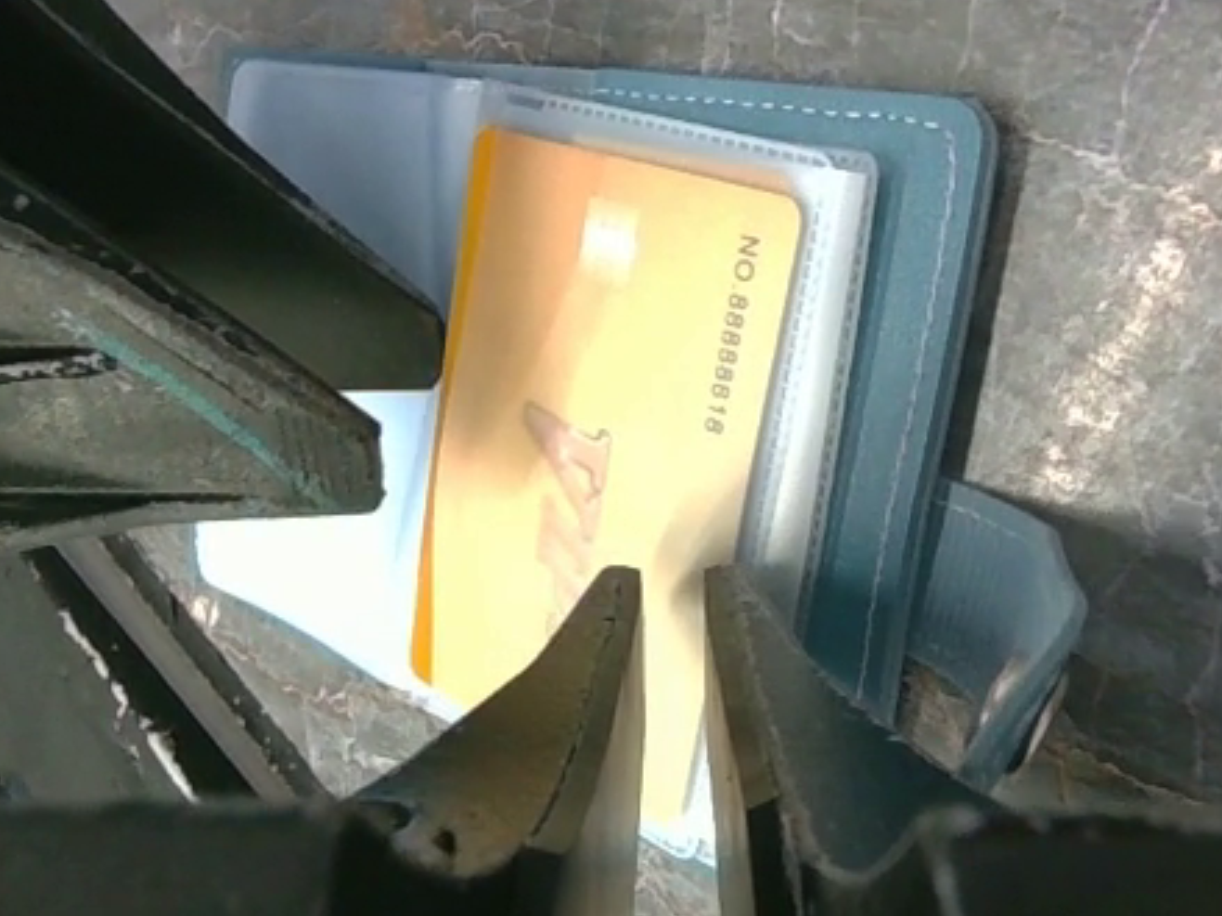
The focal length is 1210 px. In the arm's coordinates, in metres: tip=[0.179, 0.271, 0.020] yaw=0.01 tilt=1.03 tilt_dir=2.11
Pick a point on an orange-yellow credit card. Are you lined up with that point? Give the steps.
Orange-yellow credit card: at (627, 254)
Where the gripper would land, going straight down: (734, 579)
Offset right in the image ≈ -0.010 m
Offset up in the image ≈ 0.042 m
Image right, in the arm's axes = (cos(yaw), sin(yaw)) = (cos(0.01), sin(0.01)) = (1.000, 0.010)
Image up, in the arm's axes = (-sin(yaw), cos(yaw)) = (-0.010, 1.000)
Move = offset right * image right + offset up * image up = -0.010 * (1.000, 0.010) + 0.042 * (-0.010, 1.000) = (-0.010, 0.042) m
New position = tip + move = (0.179, 0.271) + (-0.010, 0.042) = (0.169, 0.313) m
Distance to move = sqrt((-0.010)^2 + 0.042^2) = 0.043 m
Lined up (within 0.02 m)? 0.043 >= 0.02, so no
